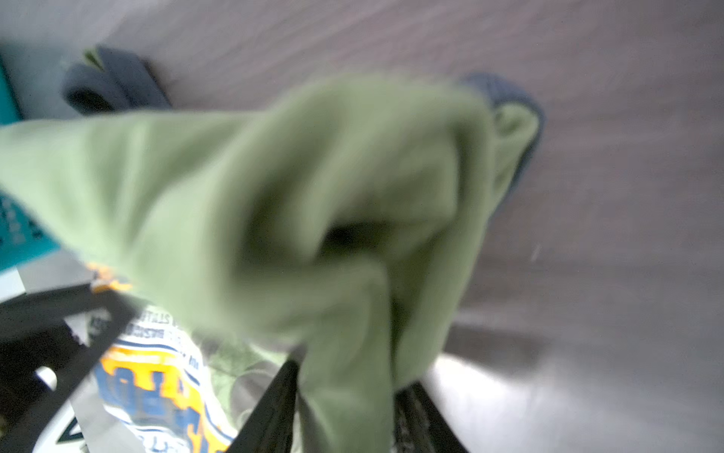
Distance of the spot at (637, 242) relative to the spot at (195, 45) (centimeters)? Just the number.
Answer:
18
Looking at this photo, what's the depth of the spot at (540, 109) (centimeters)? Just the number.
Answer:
7
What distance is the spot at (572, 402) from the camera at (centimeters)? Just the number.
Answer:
8
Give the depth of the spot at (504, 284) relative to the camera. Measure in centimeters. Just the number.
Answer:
8
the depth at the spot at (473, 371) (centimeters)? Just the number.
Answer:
10
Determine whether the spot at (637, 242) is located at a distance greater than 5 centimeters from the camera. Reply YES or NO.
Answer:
YES
